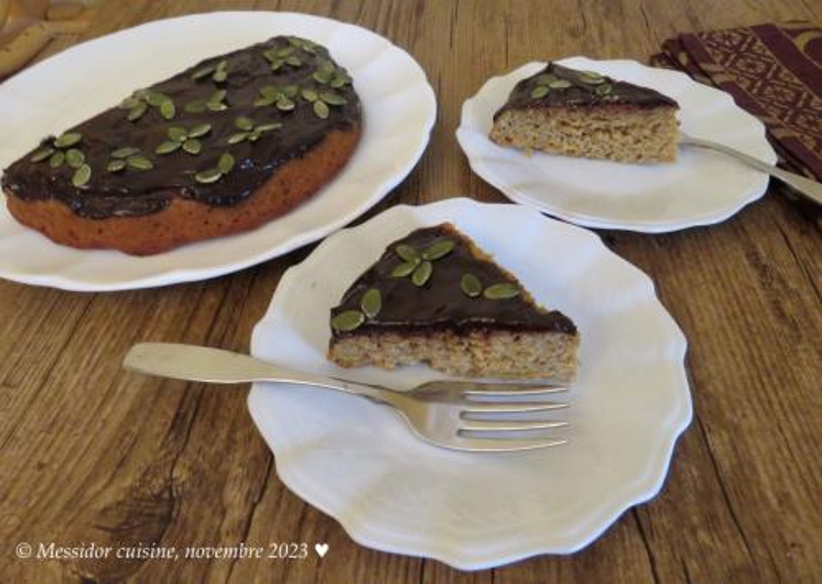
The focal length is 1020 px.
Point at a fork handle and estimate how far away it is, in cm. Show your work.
Position in the image: (235, 369)
Endpoints: (127, 356), (403, 398)
Size in pixels = sqrt((403 - 127)^2 + (398 - 356)^2) = 279 px
True size: about 11.9 cm
Distance from the camera = focal length * true size / size in pixels = 1020 * 11.9 / 279 = 43.5 cm
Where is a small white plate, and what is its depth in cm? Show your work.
Position in the image: (479, 486)
Endpoints: (252, 413), (686, 387)
Size in pixels = sqrt((686 - 252)^2 + (413 - 387)^2) = 435 px
True size: about 17.7 cm
Distance from the camera = focal length * true size / size in pixels = 1020 * 17.7 / 435 = 41.5 cm
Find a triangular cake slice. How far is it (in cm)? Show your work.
Position in the image: (451, 313)
Endpoints: (342, 296), (576, 339)
Size in pixels = sqrt((576 - 342)^2 + (339 - 296)^2) = 238 px
True size: about 10.4 cm
Distance from the camera = focal length * true size / size in pixels = 1020 * 10.4 / 238 = 44.6 cm
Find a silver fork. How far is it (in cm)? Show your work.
Position in the image: (416, 405)
Endpoints: (130, 352), (564, 425)
Size in pixels = sqrt((564 - 130)^2 + (425 - 352)^2) = 440 px
True size: about 18.5 cm
Distance from the camera = focal length * true size / size in pixels = 1020 * 18.5 / 440 = 42.9 cm
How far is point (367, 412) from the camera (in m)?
0.431
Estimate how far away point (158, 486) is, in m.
0.422
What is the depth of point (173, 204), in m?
0.503
